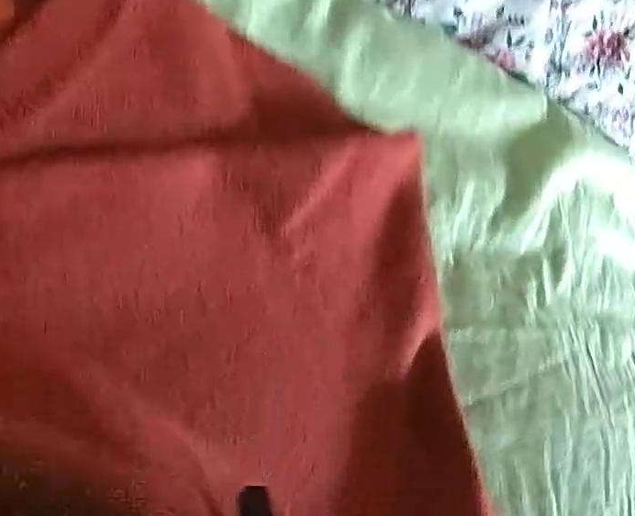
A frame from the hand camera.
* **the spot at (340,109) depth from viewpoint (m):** 0.251
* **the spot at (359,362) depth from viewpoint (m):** 0.207
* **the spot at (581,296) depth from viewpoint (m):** 0.374
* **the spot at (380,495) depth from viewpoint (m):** 0.191
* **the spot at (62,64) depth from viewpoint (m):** 0.158
